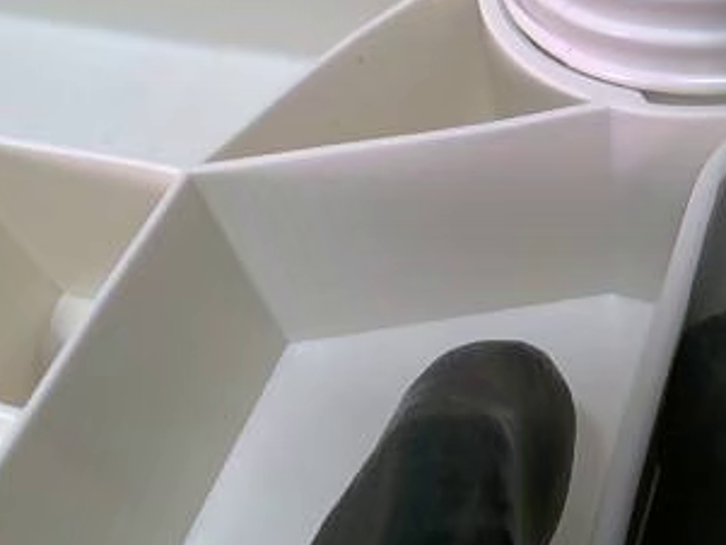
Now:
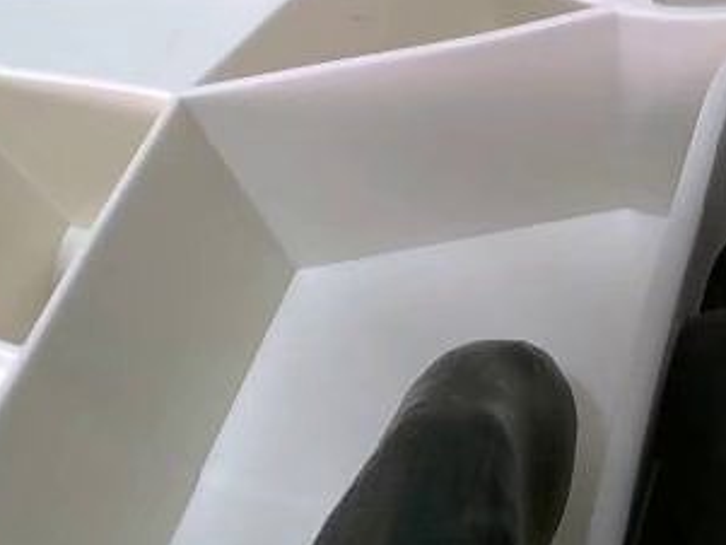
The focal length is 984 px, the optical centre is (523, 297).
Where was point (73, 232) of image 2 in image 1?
[68, 301]
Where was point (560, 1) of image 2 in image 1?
[558, 96]
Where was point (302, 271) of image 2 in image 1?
[295, 345]
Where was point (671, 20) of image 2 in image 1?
[662, 117]
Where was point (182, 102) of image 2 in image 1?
[190, 178]
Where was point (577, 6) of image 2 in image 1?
[574, 101]
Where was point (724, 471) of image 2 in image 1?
on the gripper
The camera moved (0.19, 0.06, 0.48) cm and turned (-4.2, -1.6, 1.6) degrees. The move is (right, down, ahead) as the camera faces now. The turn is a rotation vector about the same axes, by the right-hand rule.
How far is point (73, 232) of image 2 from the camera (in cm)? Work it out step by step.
Same point in image 1: (68, 301)
Lens distortion: small
Corrected for the turn = (68, 301) rotated by (4.2, 1.6, -1.6) degrees = (99, 241)
Shift in x = 99 - 73 = 26 px
Pixels from centre = 99 - 523 = -424 px
Depth = (focal length * move right - pixels from centre * move ahead) / shift = (984 * 0.19 - (-424) * 0.48) / 26 = (186.96 - (-203.52)) / 26 = 390.48 / 26 = 15.0 cm
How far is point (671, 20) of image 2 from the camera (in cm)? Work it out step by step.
Same point in image 1: (662, 117)
Lens distortion: small
Corrected for the turn = (662, 117) rotated by (4.2, 1.6, -1.6) degrees = (686, 36)
Shift in y = 36 - 20 = 16 px
Pixels from centre = 36 - 297 = -261 px
Depth = (focal length * move down - pixels from centre * move ahead) / shift = (984 * 0.06 - (-261) * 0.48) / 16 = (59.04 - (-125.28)) / 16 = 184.32 / 16 = 11.5 cm
